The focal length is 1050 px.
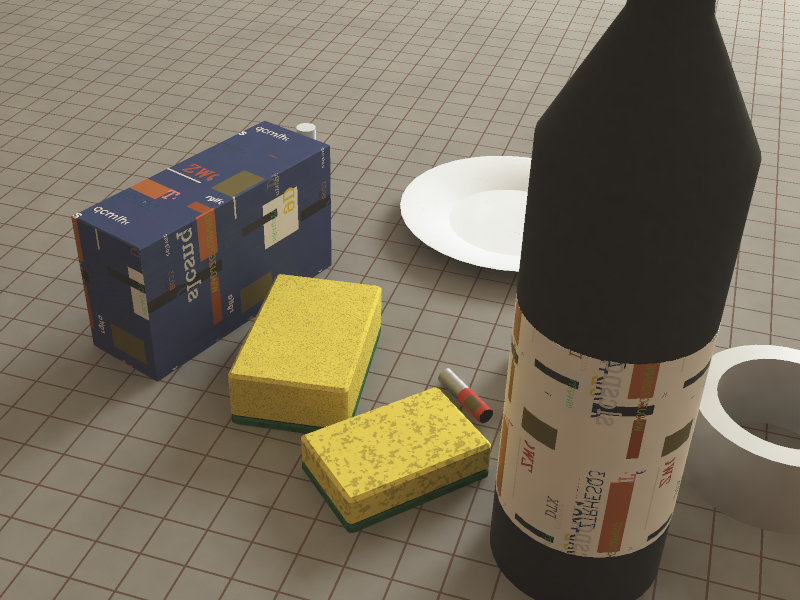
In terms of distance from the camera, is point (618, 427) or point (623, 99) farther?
point (618, 427)

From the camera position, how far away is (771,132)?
3.140 ft

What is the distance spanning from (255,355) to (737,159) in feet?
1.04

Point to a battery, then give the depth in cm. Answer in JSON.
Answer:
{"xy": [465, 396], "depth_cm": 63.0}

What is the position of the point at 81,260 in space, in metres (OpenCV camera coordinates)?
(-0.192, -0.024, 0.635)

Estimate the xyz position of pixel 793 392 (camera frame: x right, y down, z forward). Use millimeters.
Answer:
(229, 54, 613)

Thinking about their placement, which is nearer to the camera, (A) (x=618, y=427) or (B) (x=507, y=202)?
(A) (x=618, y=427)

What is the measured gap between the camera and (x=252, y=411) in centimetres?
60.9

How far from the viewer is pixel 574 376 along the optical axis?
17.17 inches

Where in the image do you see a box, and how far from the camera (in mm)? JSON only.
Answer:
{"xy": [203, 245], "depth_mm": 634}

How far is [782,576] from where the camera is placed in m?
0.54

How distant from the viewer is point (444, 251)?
750 millimetres

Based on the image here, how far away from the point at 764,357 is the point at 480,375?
16.9 centimetres

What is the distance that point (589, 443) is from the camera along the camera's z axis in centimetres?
45.2

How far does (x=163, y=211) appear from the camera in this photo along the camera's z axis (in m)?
0.62

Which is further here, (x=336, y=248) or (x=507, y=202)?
(x=507, y=202)

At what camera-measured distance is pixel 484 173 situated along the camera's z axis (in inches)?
33.68

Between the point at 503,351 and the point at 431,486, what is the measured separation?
144mm

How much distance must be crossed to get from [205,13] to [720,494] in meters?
0.83
